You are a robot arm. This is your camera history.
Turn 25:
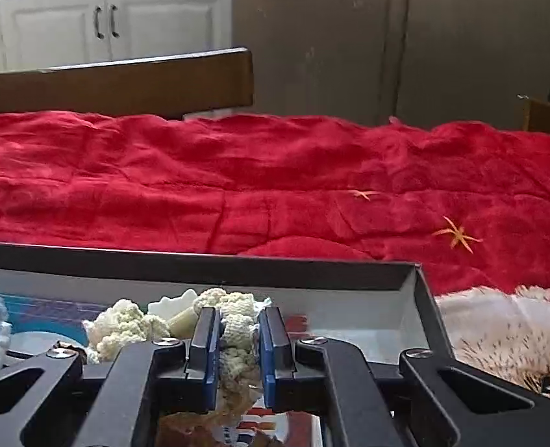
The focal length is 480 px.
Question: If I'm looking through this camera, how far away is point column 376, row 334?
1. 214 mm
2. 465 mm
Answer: 1

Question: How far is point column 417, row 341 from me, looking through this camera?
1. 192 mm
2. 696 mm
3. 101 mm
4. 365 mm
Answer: 1

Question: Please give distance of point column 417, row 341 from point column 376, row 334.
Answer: 26 mm

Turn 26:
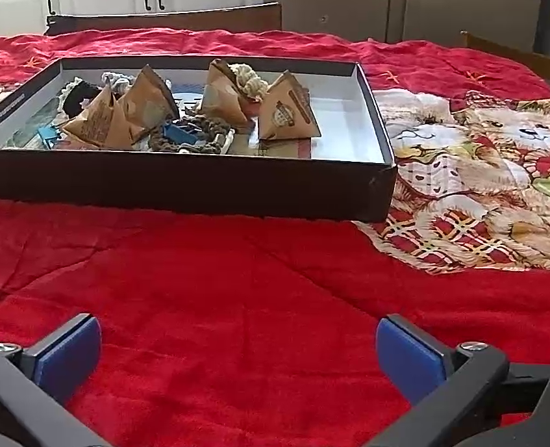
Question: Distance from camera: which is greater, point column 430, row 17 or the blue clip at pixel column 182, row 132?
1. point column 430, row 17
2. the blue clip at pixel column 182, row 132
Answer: 1

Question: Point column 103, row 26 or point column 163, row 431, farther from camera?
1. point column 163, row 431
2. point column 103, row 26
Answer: 2

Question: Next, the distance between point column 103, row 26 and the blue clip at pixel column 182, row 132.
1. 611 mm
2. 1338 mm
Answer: 1

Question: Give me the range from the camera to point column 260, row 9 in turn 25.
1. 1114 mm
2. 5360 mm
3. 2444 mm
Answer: 1

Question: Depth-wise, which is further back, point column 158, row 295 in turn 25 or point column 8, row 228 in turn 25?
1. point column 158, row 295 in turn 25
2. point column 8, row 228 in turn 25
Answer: 2

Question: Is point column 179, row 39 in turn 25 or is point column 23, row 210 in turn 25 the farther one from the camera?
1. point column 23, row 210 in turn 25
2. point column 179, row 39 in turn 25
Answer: 2

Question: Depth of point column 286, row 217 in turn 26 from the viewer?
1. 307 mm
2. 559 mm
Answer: 1

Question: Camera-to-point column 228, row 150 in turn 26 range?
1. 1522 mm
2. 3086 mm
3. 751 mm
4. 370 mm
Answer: 4

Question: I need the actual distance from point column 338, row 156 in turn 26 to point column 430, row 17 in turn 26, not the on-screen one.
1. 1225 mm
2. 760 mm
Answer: 1

